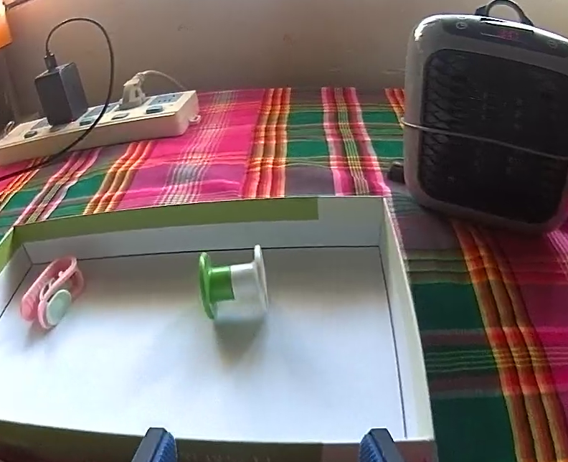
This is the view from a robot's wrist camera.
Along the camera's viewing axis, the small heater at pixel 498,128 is 23.1 cm out.
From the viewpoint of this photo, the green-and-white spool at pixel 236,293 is 20.8 cm away.
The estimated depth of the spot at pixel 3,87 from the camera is 58.0 cm.
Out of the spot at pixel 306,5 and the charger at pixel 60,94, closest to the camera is the charger at pixel 60,94.
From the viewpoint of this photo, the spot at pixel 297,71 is 58.4 cm away.
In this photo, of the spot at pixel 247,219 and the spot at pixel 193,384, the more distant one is the spot at pixel 247,219.
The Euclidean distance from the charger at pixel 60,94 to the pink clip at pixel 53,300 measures 31.3 cm.
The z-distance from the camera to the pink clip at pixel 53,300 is 22.5 cm.
